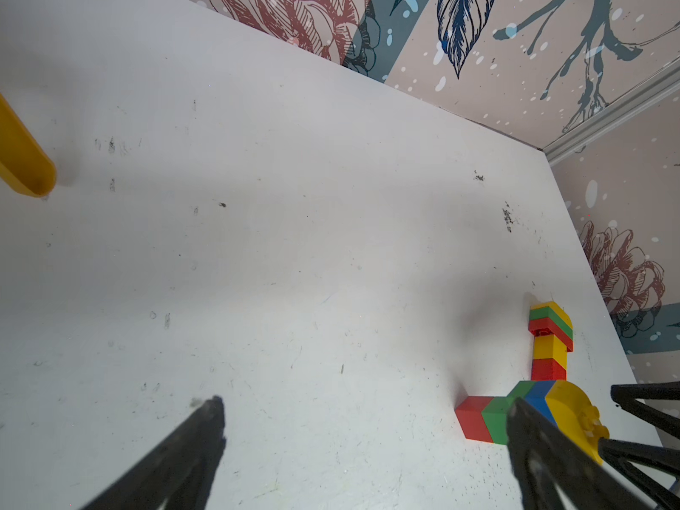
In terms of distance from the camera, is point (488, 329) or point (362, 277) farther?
point (488, 329)

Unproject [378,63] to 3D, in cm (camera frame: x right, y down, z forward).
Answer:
(6.7, -31.1, 48.7)

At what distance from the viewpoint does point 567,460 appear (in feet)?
0.21

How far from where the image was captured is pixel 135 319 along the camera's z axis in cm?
23.3

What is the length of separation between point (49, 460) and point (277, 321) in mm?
157

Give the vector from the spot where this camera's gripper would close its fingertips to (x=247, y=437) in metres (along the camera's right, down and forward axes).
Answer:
(-0.081, 0.087, 0.141)

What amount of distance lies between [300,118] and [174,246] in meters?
0.22

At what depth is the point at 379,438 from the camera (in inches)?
11.11

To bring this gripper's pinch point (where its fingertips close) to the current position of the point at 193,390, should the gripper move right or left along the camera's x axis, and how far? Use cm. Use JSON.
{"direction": "left", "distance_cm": 12.0}

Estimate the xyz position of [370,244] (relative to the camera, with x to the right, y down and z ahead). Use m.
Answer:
(0.040, -0.013, 0.357)

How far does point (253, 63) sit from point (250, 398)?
0.36 metres

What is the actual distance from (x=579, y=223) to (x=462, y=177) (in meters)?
0.46

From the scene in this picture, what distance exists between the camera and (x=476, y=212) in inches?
19.18

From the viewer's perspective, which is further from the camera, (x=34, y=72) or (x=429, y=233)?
(x=429, y=233)

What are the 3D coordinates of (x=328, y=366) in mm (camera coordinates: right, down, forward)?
(-10, 102, 284)

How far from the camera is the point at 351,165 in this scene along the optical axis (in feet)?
1.27

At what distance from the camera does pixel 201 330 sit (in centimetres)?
24.8

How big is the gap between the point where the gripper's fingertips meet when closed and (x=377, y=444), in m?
0.22

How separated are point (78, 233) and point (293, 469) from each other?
0.24 meters

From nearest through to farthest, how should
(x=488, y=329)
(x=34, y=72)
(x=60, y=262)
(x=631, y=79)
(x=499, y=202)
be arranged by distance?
(x=60, y=262) → (x=34, y=72) → (x=488, y=329) → (x=499, y=202) → (x=631, y=79)

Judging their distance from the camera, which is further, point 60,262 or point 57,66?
point 57,66

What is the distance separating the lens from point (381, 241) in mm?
367

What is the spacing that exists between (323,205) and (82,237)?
0.21m

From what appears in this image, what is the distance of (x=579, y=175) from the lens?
70.4cm

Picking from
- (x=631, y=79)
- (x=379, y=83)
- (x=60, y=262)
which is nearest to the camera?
(x=60, y=262)

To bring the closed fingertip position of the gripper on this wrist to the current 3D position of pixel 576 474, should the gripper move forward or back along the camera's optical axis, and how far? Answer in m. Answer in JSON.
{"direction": "back", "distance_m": 0.033}

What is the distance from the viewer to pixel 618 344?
1.846 feet
